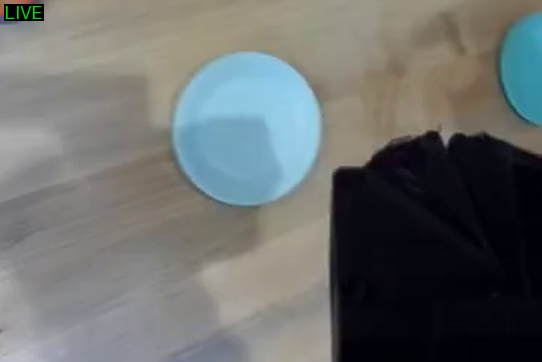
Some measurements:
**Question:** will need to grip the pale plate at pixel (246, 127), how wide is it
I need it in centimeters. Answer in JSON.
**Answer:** {"value_cm": 11.6}

